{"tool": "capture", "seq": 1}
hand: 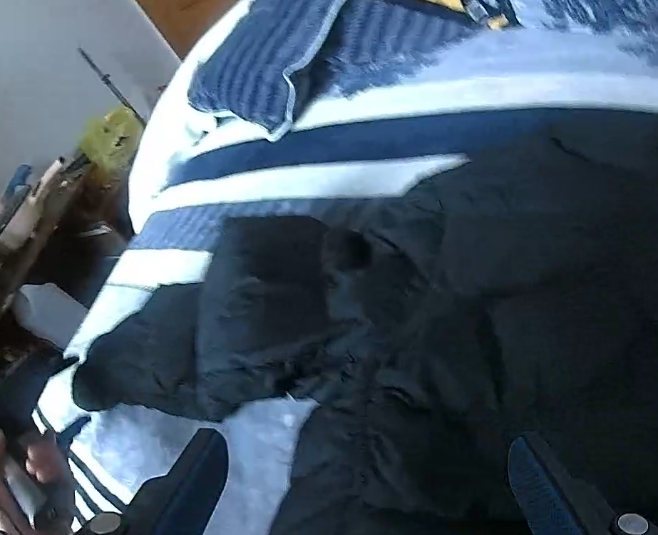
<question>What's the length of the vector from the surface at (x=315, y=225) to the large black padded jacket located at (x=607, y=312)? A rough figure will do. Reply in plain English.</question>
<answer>approx 10 inches</answer>
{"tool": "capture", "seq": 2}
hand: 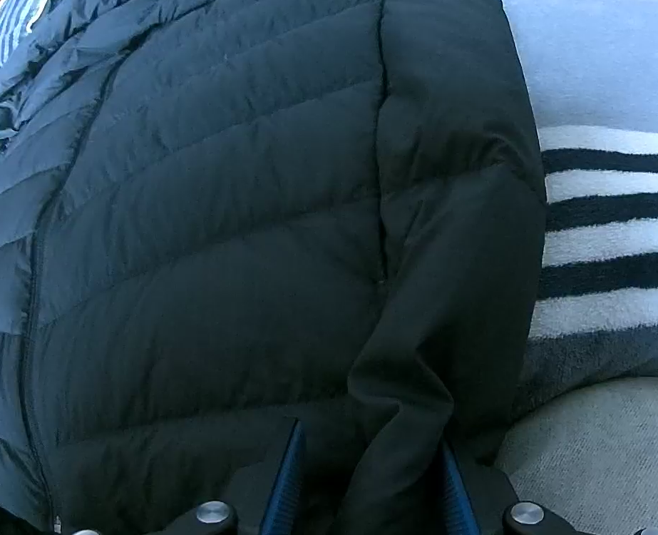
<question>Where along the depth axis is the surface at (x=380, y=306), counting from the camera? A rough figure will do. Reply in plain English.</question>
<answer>That's 5 inches.</answer>
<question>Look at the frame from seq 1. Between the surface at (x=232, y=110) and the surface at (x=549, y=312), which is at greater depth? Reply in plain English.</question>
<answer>I'd go with the surface at (x=232, y=110).</answer>
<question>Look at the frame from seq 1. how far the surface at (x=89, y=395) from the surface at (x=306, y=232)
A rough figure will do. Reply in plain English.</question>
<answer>My estimate is 13 inches.</answer>
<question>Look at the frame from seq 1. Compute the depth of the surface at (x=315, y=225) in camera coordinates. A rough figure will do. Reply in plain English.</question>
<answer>Approximately 16 inches.</answer>
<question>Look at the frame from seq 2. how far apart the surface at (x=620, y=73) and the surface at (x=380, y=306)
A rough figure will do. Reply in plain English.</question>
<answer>Around 6 inches, point to point.</answer>
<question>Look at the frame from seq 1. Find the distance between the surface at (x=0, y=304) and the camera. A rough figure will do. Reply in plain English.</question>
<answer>Depth: 43 inches.</answer>
